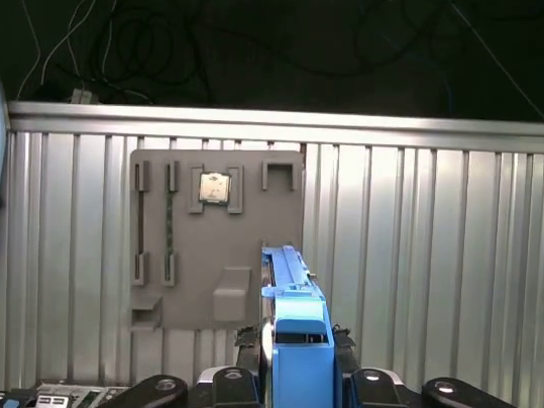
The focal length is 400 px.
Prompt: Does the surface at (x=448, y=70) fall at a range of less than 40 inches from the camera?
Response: Nope.

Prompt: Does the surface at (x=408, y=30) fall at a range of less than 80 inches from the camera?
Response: Yep.

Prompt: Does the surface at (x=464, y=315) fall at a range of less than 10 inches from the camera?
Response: Nope.

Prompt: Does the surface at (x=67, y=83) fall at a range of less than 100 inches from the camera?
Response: Yep.

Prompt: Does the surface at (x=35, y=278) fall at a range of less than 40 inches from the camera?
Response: Yep.

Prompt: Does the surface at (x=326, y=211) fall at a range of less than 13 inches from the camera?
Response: Nope.

